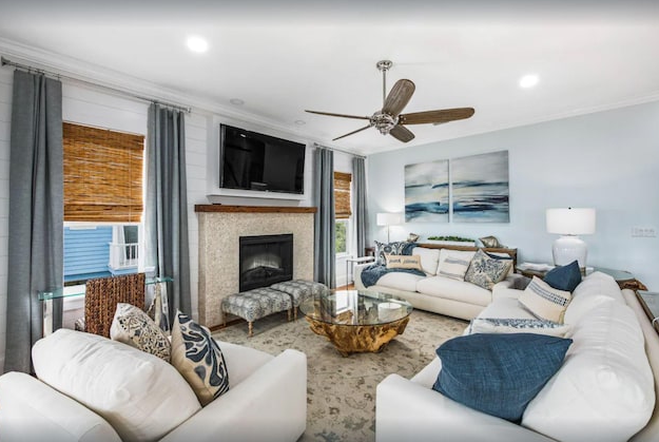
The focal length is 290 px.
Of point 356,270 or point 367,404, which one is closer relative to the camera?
point 367,404

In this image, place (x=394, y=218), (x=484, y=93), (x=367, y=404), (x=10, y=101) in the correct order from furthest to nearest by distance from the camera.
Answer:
(x=394, y=218), (x=484, y=93), (x=10, y=101), (x=367, y=404)

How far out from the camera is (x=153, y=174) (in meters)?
2.93

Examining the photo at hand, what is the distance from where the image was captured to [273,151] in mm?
3944

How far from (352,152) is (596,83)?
3.40 m

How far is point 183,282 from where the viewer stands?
10.3 ft

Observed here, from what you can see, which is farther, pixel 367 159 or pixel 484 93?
pixel 367 159

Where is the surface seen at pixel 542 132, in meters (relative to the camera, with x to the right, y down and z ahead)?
(2.81, -1.17, 3.84)

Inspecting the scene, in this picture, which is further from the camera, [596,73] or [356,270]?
[356,270]

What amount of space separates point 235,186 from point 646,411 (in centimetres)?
356

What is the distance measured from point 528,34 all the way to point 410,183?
10.2 ft

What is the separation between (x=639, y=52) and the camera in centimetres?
231

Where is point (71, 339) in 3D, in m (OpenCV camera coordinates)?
(-0.96, 0.44, 1.09)

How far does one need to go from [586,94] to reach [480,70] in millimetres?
1505

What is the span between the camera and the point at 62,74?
2473 mm

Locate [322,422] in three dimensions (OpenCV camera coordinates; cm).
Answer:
(-4, 119, 173)

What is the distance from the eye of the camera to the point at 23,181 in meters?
2.26

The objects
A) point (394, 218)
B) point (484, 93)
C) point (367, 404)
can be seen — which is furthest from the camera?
point (394, 218)

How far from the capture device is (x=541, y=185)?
3864 mm

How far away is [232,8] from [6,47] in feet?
7.96

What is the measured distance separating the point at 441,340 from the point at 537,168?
2.71 meters

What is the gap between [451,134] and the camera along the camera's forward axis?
4.50 m

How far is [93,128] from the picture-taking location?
8.80 feet
